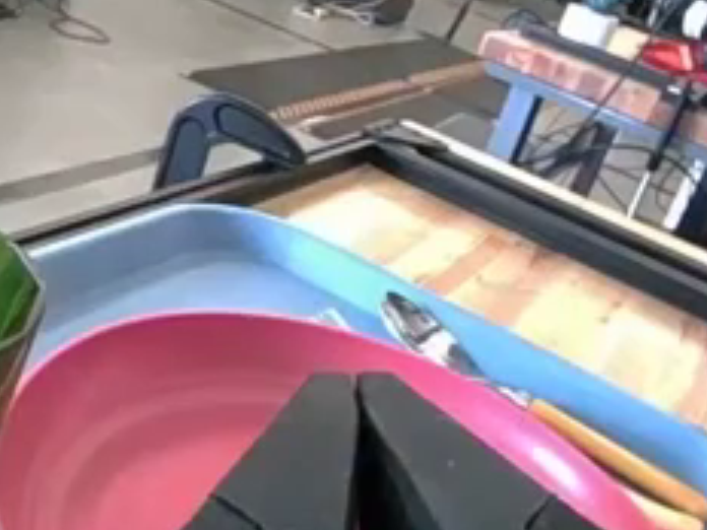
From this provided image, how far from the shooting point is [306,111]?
13.229 ft

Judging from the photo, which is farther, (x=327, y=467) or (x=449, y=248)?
(x=449, y=248)

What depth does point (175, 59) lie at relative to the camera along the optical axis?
14.467 ft

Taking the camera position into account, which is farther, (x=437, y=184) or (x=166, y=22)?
(x=166, y=22)

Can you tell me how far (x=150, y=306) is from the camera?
0.488 m

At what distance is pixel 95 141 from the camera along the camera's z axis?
128.50 inches

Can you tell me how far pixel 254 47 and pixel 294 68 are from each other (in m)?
0.501

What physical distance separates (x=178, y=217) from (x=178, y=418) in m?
0.181

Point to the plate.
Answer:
(175,501)

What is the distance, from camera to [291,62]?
181.14 inches

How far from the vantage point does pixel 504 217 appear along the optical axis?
2.632 feet

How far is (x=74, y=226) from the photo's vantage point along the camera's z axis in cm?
51.1

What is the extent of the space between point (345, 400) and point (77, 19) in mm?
4788

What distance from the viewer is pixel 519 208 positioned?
0.804 metres

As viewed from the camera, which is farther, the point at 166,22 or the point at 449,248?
the point at 166,22

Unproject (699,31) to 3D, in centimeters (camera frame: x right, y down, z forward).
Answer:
(63.0, -42.9, 186.1)

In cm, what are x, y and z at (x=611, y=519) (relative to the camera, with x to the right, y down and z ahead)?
(10.0, 10.0, 39.8)

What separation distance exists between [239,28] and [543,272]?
4593mm
